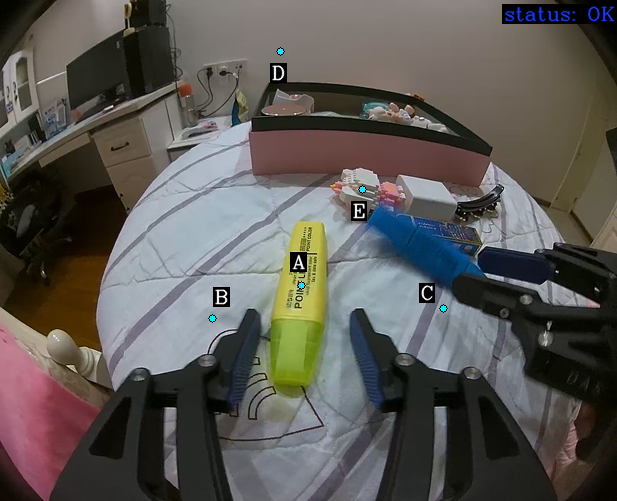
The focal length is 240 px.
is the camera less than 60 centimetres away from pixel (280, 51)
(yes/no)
no
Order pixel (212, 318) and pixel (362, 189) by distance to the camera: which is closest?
pixel (212, 318)
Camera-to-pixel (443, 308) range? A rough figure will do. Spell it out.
thirteen centimetres
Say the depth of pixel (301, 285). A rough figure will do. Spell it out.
twelve centimetres
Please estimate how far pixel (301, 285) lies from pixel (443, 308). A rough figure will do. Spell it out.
nine centimetres
